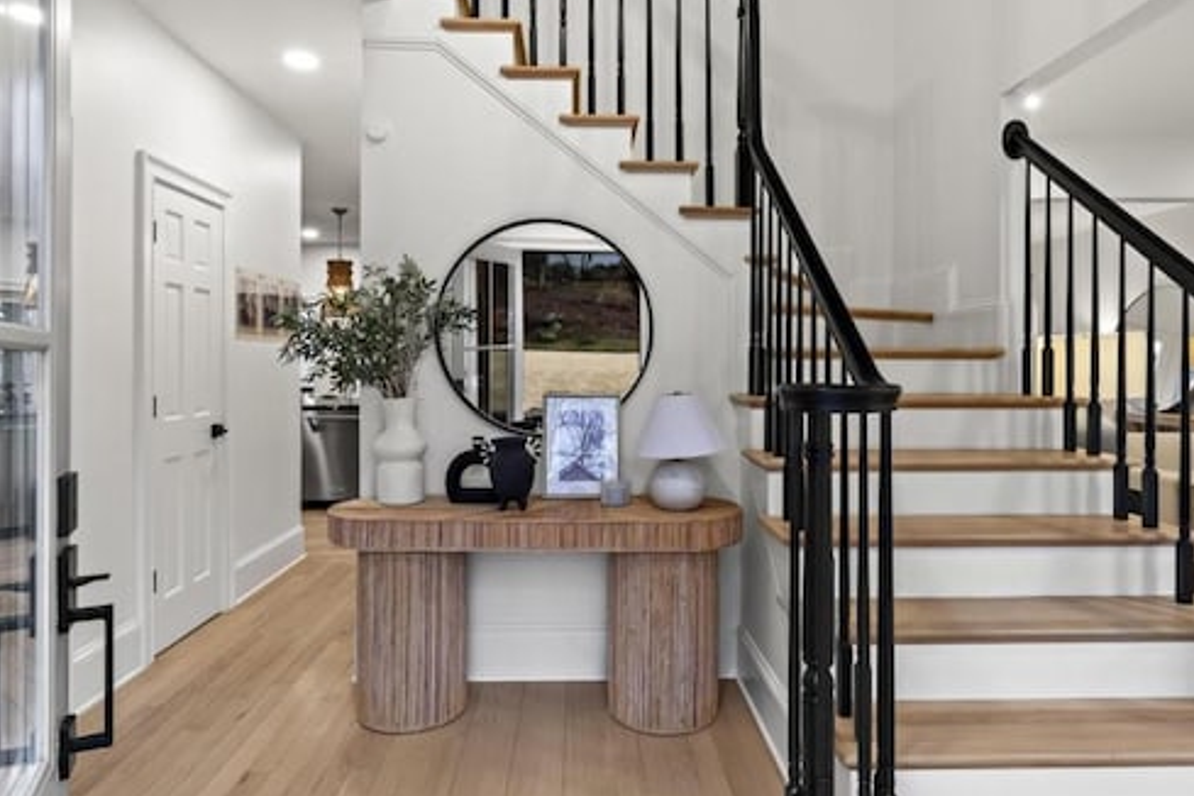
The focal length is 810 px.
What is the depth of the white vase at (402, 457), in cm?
285.5
